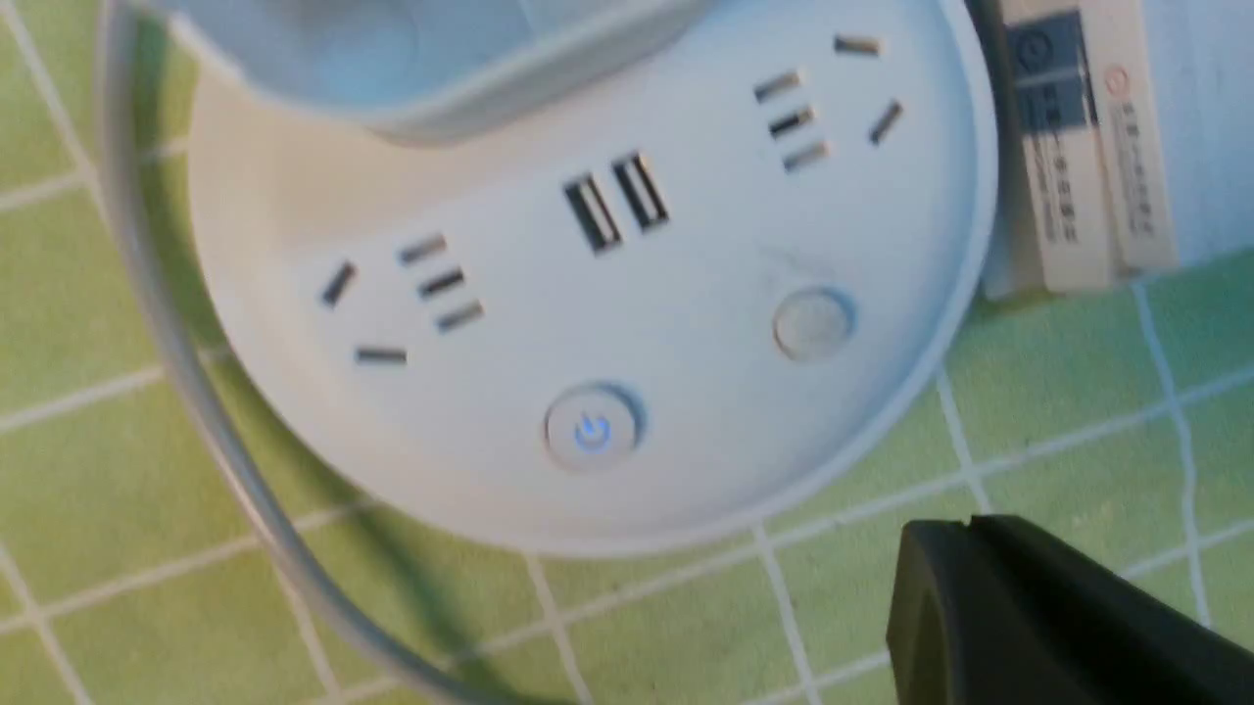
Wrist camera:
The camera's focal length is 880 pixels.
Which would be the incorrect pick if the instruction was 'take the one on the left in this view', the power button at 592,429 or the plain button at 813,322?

the plain button

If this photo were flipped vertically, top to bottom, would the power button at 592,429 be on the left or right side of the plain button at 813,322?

left

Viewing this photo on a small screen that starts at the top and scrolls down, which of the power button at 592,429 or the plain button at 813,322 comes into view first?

the plain button

